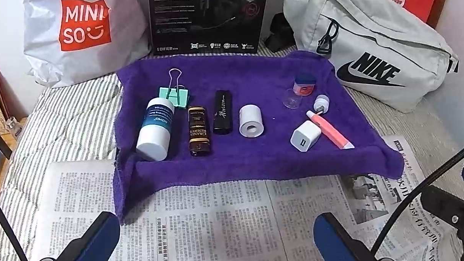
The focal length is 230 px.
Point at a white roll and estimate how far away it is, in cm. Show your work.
Location: (251, 119)
Edges: (251, 104), (252, 137)
Size in the image = √((252 - 251)² + (137 - 104)²) = 33 px
True size ≈ 4.2 cm
Distance = focal length × true size / size in the image = 230 × 4.2 / 33 = 29.3 cm
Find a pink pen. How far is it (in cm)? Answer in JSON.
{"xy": [329, 131], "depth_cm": 29.8}
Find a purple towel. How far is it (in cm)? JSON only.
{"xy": [259, 81], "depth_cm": 37.4}
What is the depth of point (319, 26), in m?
0.341
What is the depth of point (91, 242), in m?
0.077
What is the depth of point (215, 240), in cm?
21.7
